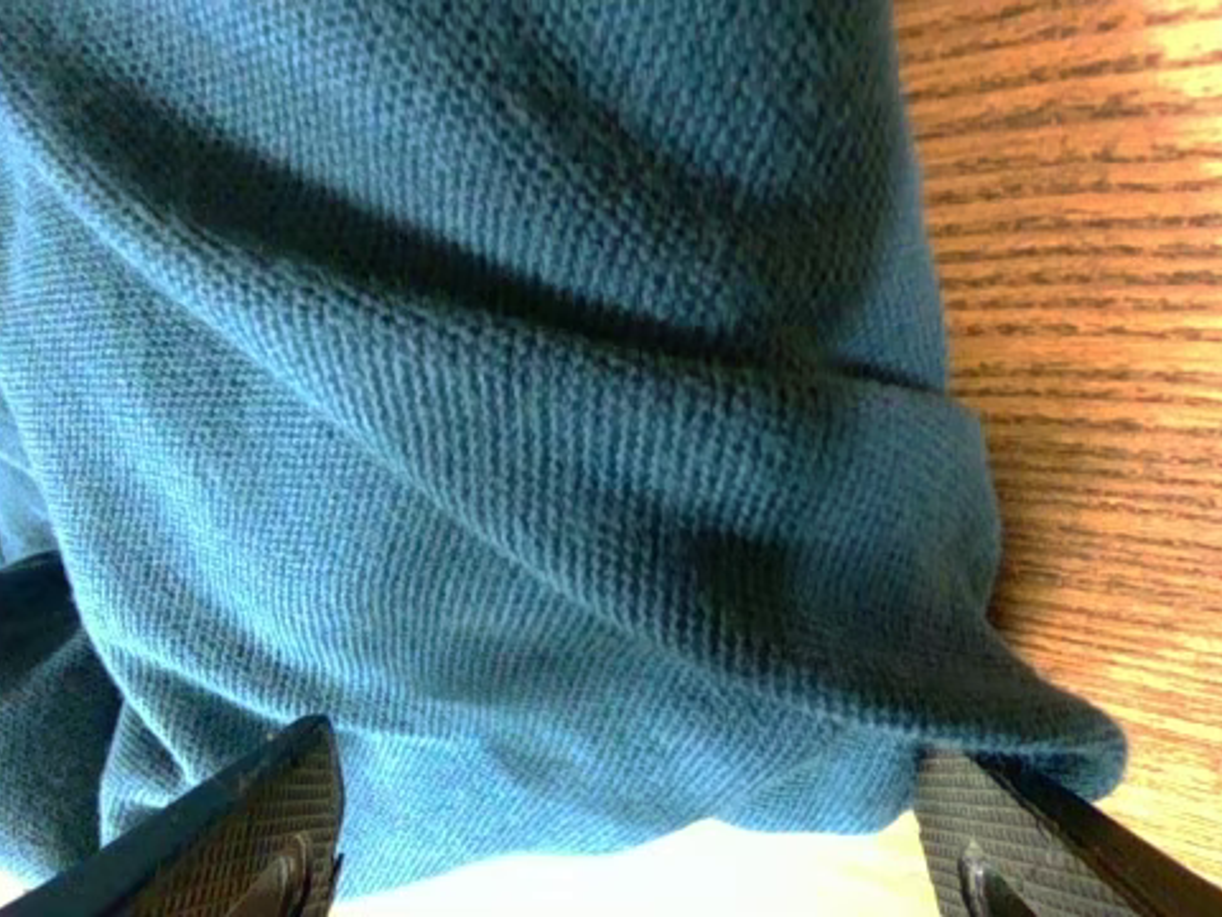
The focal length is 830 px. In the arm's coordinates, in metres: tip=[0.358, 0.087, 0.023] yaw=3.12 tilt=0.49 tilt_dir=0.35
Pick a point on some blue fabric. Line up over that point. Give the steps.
Blue fabric: at (395, 411)
Where the gripper would land: (659, 734)
Gap right in the image ≈ -0.022 m
Gap up in the image ≈ 0.044 m
Image right, in the arm's axes = (cos(yaw), sin(yaw)) = (cos(3.12), sin(3.12)) = (-1.000, 0.022)
Image up, in the arm's axes = (-sin(yaw), cos(yaw)) = (-0.022, -1.000)
Move = gap right × image right + gap up × image up = -0.022 × (-1.000, 0.022) + 0.044 × (-0.022, -1.000) = (0.021, -0.044) m
Target = tip + move = (0.358, 0.087) + (0.021, -0.044) = (0.379, 0.043) m
Length of the move = √(0.021² + (-0.044)²) = 0.049 m
Lined up before the move (within 0.02 m)? 0.049 ≥ 0.02, so no
